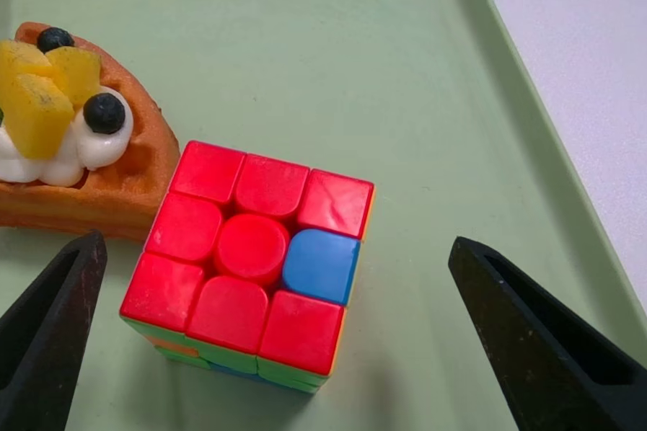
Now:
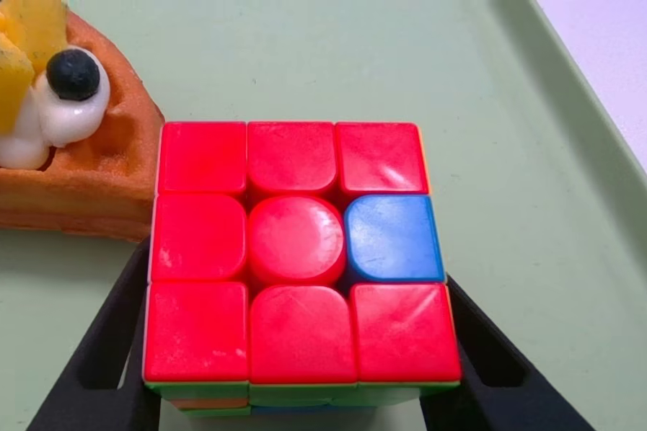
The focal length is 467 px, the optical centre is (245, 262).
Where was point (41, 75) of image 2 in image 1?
[79, 112]
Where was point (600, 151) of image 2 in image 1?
[553, 177]
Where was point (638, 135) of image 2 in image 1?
[593, 162]
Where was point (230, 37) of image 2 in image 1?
[239, 62]
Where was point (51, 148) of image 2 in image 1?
[85, 170]
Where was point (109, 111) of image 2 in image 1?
[132, 141]
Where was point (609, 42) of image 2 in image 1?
[579, 74]
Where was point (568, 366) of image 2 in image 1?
hidden
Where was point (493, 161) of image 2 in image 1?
[459, 181]
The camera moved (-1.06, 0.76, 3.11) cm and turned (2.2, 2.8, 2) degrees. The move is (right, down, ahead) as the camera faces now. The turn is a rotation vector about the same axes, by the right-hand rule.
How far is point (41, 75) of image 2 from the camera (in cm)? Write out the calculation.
In image 1: (79, 112)
Lens distortion: small
Without the rotation = (79, 112) rotated by (-2.2, -2.8, -2) degrees = (50, 135)
Shift in y = 135 - 75 = 60 px
Pixels from centre = 135 - 262 = -127 px
Depth = (focal length * move down - pixels from centre * move ahead) / shift = (467 * 0.76 - (-127) * 3.11) / 60 = (354.92 - (-394.97)) / 60 = 749.89 / 60 = 12.5 cm
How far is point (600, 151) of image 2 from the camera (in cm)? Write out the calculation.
In image 1: (553, 177)
Lens distortion: small
Without the rotation = (553, 177) rotated by (-2.2, -2.8, -2) degrees = (517, 188)
Shift in x = 517 - 600 = -83 px
Pixels from centre = 517 - 245 = 272 px
Depth = (focal length * move right - pixels from centre * move ahead) / shift = (467 * (-1.06) - 272 * 3.11) / (-83) = (-495.02 - 845.92) / (-83) = -1340.94 / (-83) = 16.2 cm
